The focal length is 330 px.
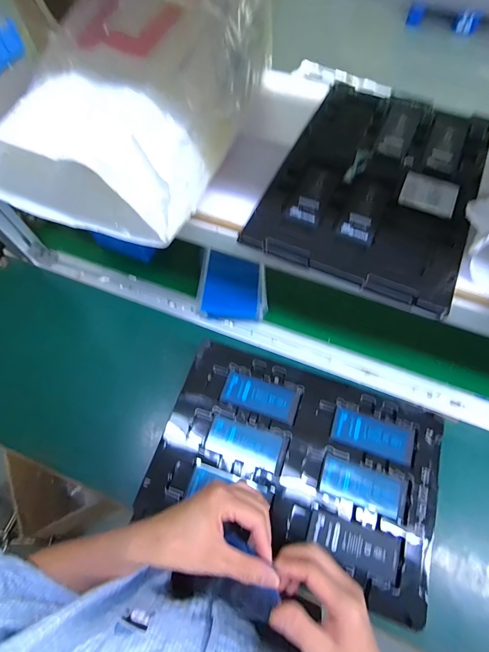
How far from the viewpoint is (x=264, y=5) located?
39.2 cm

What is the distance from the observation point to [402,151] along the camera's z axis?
0.42m

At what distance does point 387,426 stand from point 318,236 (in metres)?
0.26

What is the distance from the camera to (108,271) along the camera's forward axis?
2.108 feet

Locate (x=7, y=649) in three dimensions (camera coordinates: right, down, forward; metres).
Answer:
(-0.160, 0.218, 0.225)

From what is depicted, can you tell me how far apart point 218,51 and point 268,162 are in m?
0.13

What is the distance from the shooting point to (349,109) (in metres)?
0.46

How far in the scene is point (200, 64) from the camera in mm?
322

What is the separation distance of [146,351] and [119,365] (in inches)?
2.63

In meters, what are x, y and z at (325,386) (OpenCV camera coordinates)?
(0.107, 0.081, 0.444)

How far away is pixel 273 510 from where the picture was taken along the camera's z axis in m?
0.39

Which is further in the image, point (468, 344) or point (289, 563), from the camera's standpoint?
point (468, 344)

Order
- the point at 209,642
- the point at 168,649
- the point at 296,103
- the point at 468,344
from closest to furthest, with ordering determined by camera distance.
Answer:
the point at 168,649 < the point at 209,642 < the point at 296,103 < the point at 468,344

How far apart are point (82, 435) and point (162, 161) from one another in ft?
2.10

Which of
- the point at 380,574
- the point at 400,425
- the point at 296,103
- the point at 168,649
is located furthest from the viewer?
the point at 296,103

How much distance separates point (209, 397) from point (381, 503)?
24.0 centimetres

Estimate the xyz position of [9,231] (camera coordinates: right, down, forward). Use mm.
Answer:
(-414, -167, 588)

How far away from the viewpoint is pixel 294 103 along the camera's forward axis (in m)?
0.47

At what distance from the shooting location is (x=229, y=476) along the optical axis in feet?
1.33

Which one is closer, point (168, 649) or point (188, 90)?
point (168, 649)

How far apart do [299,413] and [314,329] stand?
210 millimetres

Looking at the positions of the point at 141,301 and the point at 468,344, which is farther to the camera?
the point at 141,301

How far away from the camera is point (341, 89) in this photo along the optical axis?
487mm
